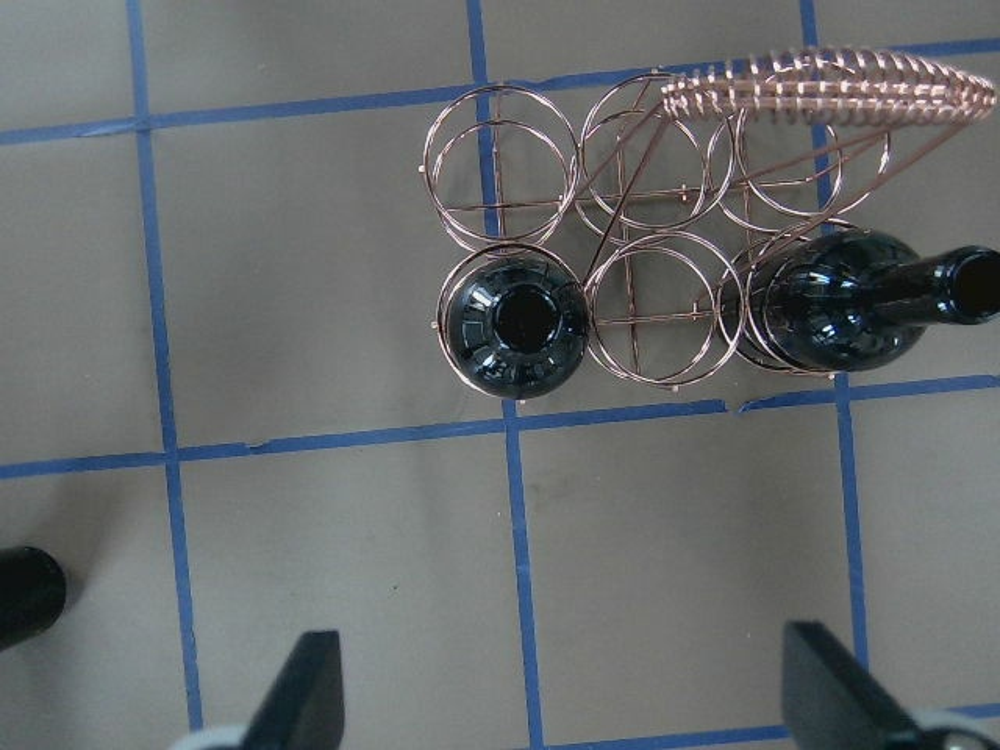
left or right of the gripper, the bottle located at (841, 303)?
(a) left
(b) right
b
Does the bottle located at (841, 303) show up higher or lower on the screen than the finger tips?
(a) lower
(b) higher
b
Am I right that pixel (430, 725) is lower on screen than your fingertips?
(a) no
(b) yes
b
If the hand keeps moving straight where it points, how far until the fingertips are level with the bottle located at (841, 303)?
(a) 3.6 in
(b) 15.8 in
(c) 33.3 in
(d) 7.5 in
d
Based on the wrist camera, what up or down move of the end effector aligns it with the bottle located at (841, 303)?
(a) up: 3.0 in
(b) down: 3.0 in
a
